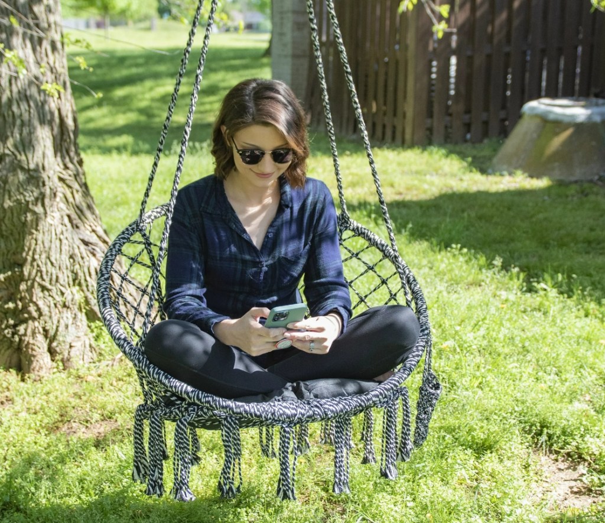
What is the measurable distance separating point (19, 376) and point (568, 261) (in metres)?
3.17

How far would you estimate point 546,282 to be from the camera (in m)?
4.25

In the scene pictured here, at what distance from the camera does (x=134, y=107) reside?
40.7ft

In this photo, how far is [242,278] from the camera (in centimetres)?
252

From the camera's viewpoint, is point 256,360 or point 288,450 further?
point 256,360

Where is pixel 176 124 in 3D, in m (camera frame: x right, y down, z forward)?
(-1.85, -2.01, 11.15)

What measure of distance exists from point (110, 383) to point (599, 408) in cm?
202

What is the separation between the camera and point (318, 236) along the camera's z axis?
8.61ft

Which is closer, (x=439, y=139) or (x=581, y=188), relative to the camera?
(x=581, y=188)

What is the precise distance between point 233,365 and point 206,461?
0.65 m

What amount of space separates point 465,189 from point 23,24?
417 centimetres

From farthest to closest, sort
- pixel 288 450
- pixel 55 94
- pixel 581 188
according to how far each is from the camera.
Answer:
1. pixel 581 188
2. pixel 55 94
3. pixel 288 450

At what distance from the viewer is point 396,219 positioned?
5.53 meters

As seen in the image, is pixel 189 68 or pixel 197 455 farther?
pixel 189 68

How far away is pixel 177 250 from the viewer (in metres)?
2.47

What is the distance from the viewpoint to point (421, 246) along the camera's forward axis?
15.9 feet

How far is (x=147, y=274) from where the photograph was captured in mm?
4367

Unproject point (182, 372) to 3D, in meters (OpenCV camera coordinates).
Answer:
(-0.34, 0.31, 2.15)

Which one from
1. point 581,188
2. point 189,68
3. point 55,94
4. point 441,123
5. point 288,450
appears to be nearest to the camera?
point 288,450

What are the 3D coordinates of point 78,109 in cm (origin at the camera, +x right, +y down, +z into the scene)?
(-367, -249, 1242)

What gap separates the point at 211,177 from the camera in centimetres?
261

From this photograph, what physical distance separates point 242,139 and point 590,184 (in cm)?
492

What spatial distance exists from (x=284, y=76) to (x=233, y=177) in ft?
26.1
